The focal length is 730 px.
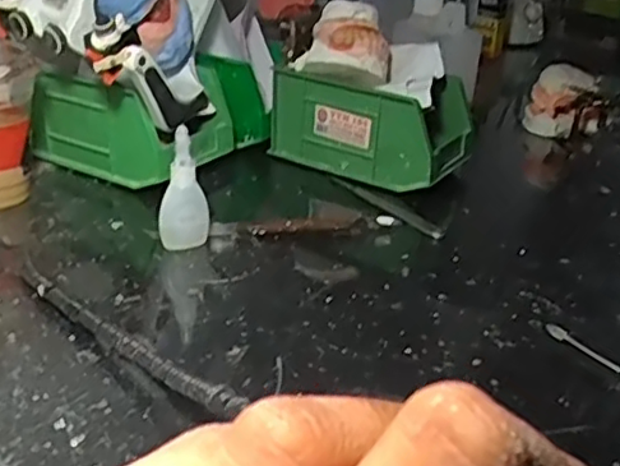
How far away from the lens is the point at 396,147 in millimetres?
636

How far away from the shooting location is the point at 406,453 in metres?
0.09

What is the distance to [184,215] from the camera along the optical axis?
20.58 inches

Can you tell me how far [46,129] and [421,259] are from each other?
0.36 metres

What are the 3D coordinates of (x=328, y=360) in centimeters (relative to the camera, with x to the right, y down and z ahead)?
(1.1, 7.3, 42.1)

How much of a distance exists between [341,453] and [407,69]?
0.60 meters

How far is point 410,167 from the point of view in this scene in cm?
63.4

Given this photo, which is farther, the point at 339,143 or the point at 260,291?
the point at 339,143

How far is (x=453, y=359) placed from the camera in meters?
0.43

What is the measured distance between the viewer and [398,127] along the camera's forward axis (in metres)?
0.63

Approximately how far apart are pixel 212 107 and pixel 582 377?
388mm

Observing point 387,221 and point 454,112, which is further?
point 454,112

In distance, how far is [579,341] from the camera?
44.1 cm

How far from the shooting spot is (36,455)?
13.71 inches

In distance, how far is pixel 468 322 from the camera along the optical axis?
0.46m

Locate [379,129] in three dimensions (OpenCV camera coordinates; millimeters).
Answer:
(61, -90, 638)

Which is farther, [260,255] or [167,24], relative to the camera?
[167,24]

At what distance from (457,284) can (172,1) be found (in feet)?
1.11

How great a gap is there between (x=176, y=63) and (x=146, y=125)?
72 mm

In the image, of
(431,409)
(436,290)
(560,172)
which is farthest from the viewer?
(560,172)

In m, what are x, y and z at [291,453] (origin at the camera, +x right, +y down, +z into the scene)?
(-0.003, 0.032, 0.106)

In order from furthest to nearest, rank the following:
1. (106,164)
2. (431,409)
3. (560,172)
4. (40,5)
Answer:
(560,172), (106,164), (40,5), (431,409)

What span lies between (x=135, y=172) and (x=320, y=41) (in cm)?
19.8
